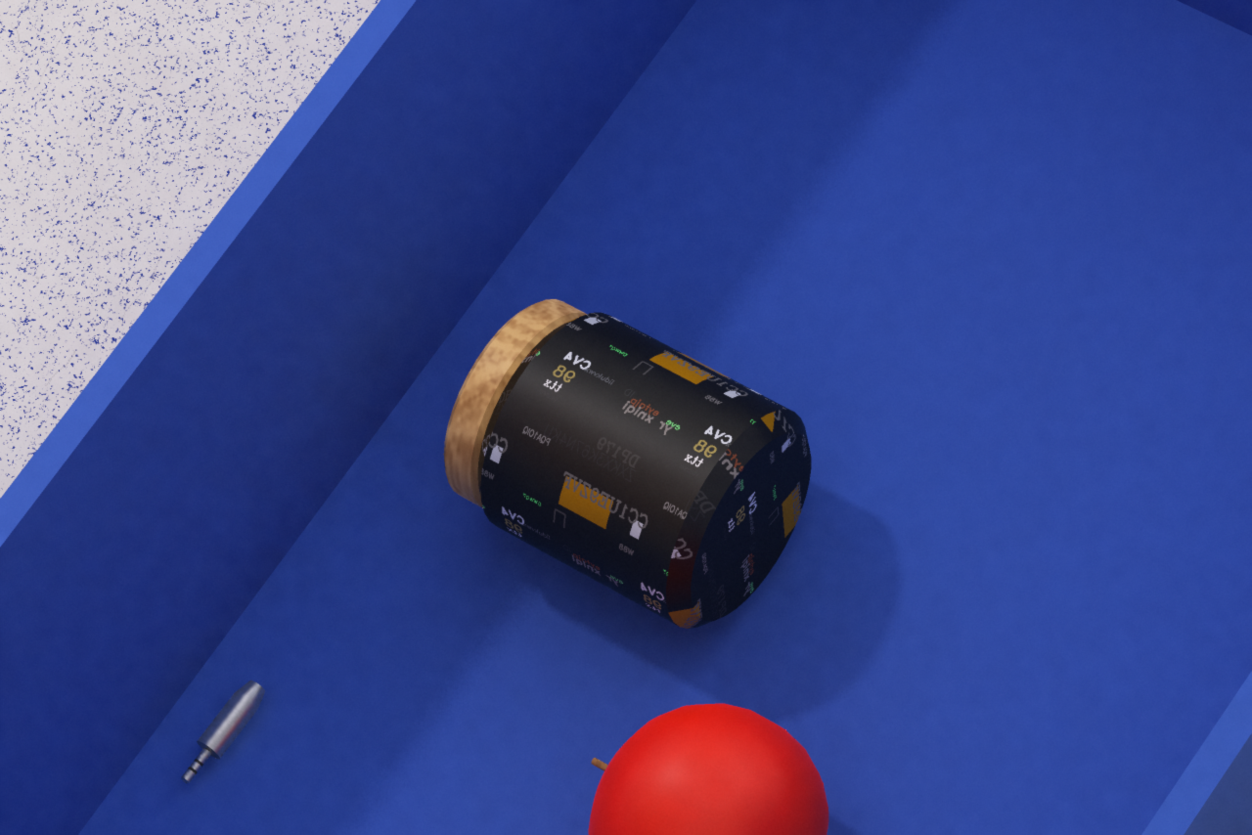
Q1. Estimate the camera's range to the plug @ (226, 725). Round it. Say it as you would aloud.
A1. one hundred ninety-nine centimetres

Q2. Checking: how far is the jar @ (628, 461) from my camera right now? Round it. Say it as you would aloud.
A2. one hundred ninety-two centimetres

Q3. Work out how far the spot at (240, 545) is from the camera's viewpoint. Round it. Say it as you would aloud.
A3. one hundred ninety-nine centimetres

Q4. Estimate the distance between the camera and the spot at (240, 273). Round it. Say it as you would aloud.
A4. one hundred ninety-one centimetres

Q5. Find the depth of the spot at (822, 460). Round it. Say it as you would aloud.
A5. two hundred centimetres

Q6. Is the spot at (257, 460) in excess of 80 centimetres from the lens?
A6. yes

